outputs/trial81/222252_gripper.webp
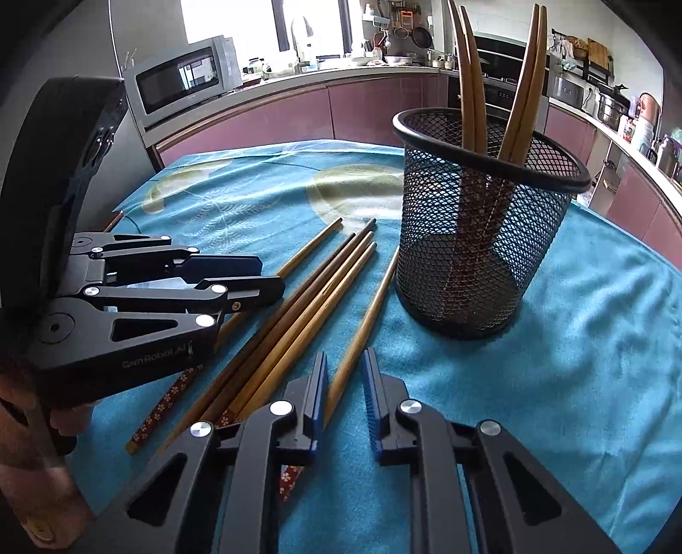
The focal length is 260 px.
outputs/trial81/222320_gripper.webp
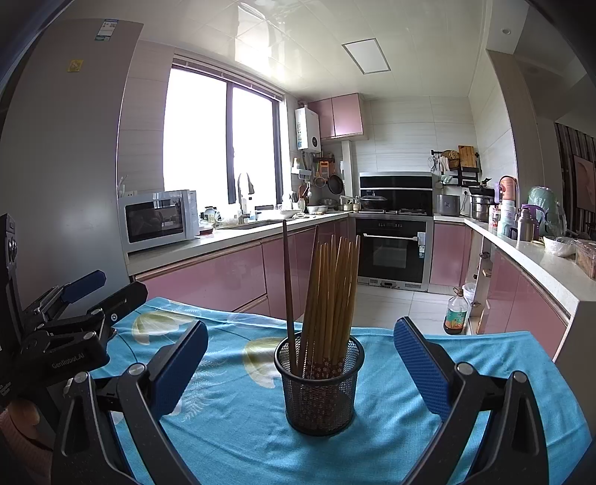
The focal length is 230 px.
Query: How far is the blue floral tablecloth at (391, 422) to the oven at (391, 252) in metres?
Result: They're about 2.249 meters apart.
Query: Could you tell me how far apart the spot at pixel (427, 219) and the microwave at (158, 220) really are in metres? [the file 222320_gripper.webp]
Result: About 2.188 meters, straight-line.
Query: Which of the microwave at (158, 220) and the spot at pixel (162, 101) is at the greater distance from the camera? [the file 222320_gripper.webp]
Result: It's the spot at pixel (162, 101).
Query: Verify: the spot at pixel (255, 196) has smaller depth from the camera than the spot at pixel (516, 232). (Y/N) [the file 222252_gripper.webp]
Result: N.
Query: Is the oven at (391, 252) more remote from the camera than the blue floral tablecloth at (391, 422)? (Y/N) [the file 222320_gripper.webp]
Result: Y.
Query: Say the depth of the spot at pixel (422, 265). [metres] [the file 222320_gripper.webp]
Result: 2.107 meters, roughly.
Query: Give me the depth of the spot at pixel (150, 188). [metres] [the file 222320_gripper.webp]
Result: Close to 1.166 meters.
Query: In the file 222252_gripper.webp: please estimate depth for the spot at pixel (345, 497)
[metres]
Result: The spot at pixel (345, 497) sits about 0.088 meters away.
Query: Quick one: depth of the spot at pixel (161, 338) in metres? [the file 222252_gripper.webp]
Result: That's 0.067 meters.
